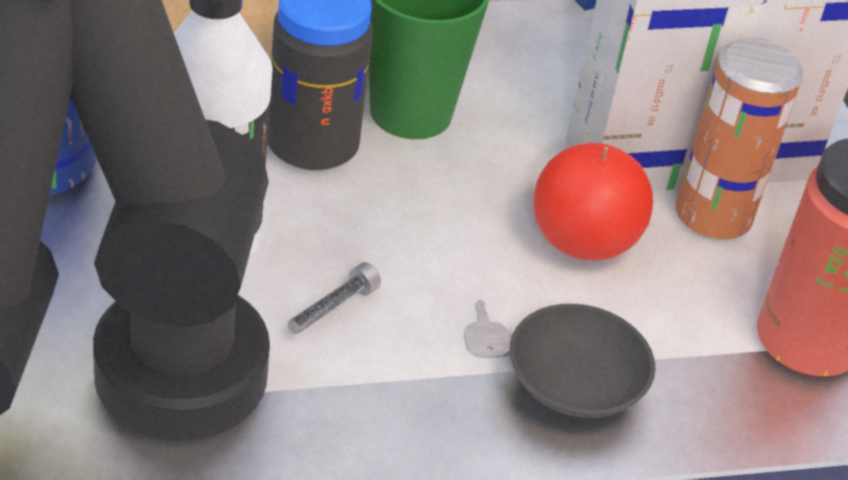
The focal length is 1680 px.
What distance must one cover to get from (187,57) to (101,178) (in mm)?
175

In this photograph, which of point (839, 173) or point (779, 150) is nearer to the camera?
point (839, 173)

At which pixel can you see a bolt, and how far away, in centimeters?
(357, 283), 103.4 centimeters

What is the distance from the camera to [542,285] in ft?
3.510

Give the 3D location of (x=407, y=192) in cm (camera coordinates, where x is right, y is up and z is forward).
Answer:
(-1.1, 3.2, 111.9)

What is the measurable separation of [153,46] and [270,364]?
260mm

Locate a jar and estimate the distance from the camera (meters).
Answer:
(319, 81), 1.064 meters

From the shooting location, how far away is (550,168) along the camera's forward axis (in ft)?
3.492

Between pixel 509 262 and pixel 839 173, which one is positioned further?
pixel 509 262

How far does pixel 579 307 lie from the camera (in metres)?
1.028

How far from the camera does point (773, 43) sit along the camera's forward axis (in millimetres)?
1057

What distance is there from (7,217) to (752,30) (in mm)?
494

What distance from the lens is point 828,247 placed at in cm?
96.6

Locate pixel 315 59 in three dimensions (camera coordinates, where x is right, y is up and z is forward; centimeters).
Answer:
(-6.8, 11.3, 105.2)

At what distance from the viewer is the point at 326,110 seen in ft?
3.547

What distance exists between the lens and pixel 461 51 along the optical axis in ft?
3.630

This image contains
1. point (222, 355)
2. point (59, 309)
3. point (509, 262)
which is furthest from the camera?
point (509, 262)

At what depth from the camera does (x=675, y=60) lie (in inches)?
41.99

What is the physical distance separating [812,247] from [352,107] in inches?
12.16
